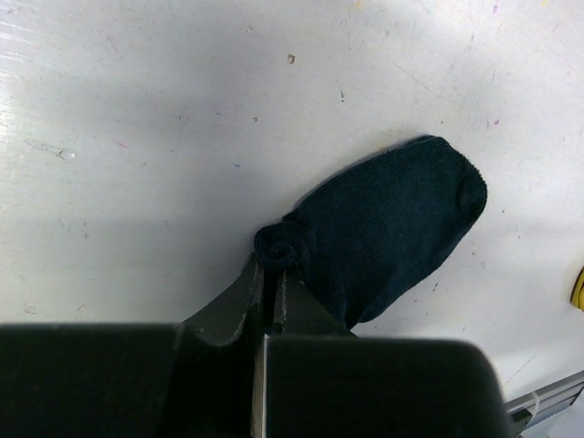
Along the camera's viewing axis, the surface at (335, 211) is 15.4 cm out.
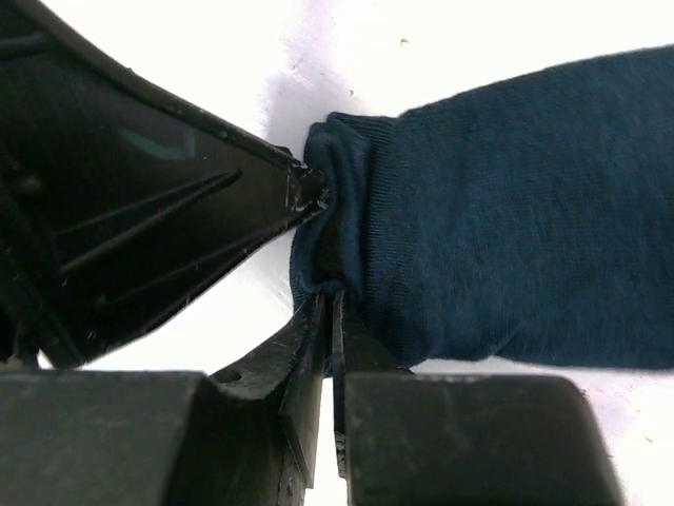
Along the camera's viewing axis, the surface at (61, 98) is 7.9 cm out.
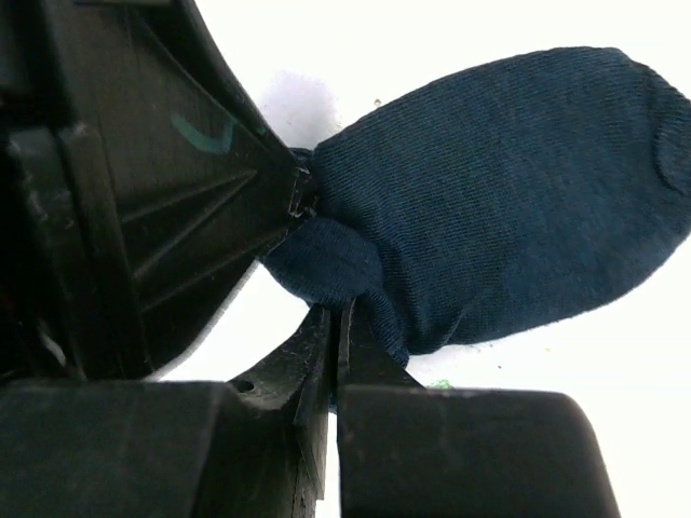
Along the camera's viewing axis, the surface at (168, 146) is 7.4 cm out.
